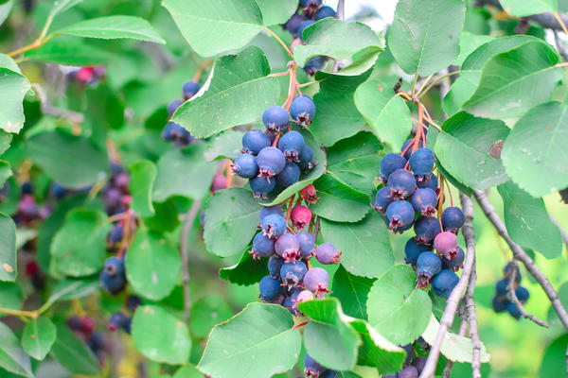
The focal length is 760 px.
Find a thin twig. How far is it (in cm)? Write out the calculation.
Pixel: (185, 254)
Opposite edges: (186, 323), (194, 200)
Apparent span = sqrt((194 - 186)**2 + (323 - 200)**2) = 123 px
Actual span ~ 7.0 cm
Distance = focal length * actual span / apparent span = 760 * 7.0 / 123 = 43.3 cm
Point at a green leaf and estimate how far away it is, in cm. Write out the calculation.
Pixel: (115, 28)
Opposite edges: (58, 30), (157, 32)
Apparent span = sqrt((157 - 58)**2 + (32 - 30)**2) = 99 px
Actual span ~ 4.4 cm
Distance = focal length * actual span / apparent span = 760 * 4.4 / 99 = 33.8 cm
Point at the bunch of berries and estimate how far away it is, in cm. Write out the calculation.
Pixel: (426, 227)
Opposite edges: (403, 146), (449, 295)
Apparent span = sqrt((449 - 403)**2 + (295 - 146)**2) = 156 px
Actual span ~ 5.8 cm
Distance = focal length * actual span / apparent span = 760 * 5.8 / 156 = 28.3 cm
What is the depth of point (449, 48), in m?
0.295
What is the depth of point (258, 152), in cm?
28.8
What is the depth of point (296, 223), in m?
0.291
